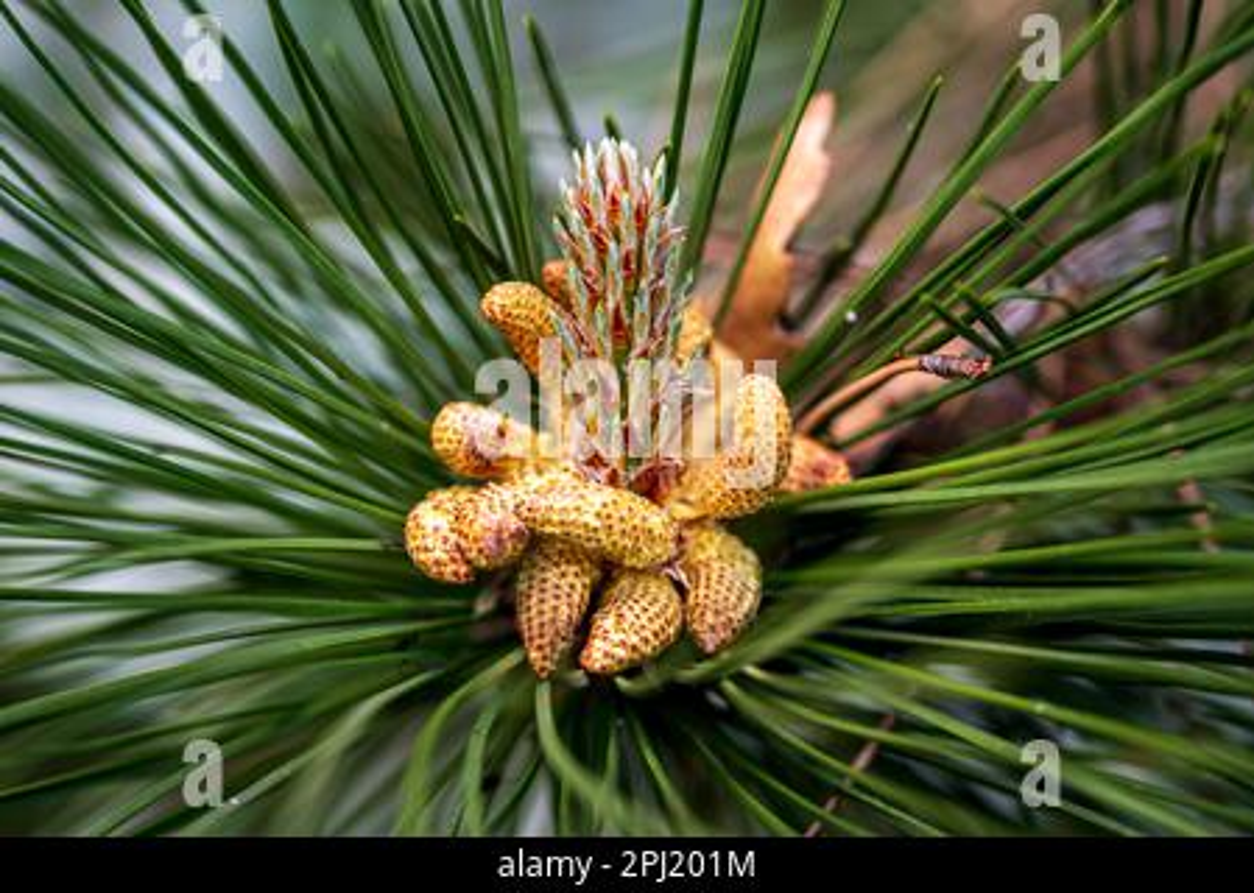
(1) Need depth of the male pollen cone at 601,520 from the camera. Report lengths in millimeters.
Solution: ~249 millimeters
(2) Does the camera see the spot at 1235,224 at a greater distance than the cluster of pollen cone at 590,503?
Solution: yes
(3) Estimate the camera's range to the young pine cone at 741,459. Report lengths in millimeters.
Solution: ~254 millimeters
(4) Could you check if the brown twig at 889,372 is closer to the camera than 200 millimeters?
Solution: no
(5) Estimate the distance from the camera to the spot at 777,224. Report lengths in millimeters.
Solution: ~303 millimeters
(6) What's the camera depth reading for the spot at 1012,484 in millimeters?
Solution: ~235 millimeters
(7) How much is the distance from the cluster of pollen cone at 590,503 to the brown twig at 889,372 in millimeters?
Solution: ~41 millimeters
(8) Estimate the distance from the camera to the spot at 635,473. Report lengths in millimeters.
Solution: ~262 millimeters
